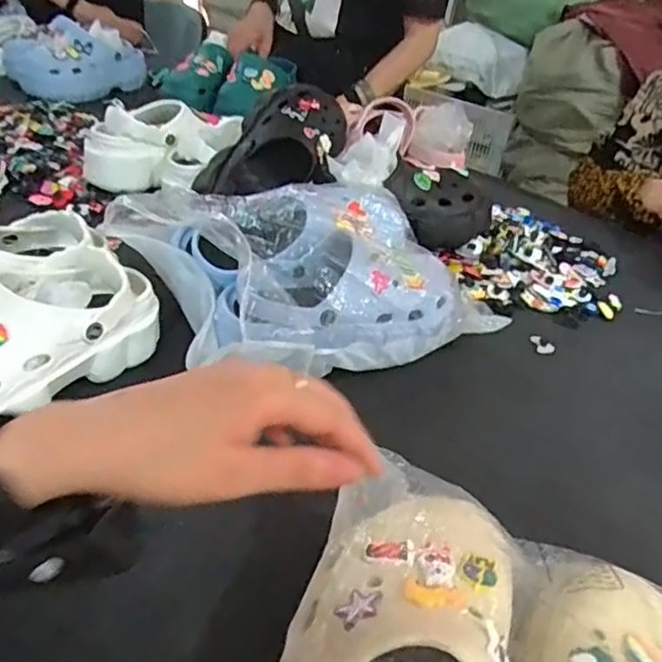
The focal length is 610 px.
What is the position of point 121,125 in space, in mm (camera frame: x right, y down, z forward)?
(-280, -275, 819)

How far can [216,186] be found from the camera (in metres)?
0.747

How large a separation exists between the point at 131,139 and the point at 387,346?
475mm

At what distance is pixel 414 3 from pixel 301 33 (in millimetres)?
233

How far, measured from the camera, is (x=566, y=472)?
0.545m

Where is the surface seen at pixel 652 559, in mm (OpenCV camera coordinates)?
(253, 180, 482)

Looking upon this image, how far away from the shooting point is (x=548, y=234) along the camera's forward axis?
2.936 feet

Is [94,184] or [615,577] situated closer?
[615,577]

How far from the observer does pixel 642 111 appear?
3.432ft

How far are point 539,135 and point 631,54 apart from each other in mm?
423

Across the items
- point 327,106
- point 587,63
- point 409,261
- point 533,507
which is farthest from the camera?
point 587,63

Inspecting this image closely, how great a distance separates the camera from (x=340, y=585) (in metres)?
0.341

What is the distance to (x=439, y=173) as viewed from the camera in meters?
0.829

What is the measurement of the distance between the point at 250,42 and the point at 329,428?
45.05 inches

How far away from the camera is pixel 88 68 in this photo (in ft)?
3.894

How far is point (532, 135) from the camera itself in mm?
2576

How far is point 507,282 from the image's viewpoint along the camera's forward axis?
771mm

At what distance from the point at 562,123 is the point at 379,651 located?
2453mm

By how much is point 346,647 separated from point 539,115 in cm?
251.0

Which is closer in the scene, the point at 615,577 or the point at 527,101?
the point at 615,577

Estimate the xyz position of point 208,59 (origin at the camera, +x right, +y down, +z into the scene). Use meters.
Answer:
(-0.230, -0.512, 1.156)

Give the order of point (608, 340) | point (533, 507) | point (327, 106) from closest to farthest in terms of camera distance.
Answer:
point (533, 507) < point (608, 340) < point (327, 106)

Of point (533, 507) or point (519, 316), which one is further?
point (519, 316)
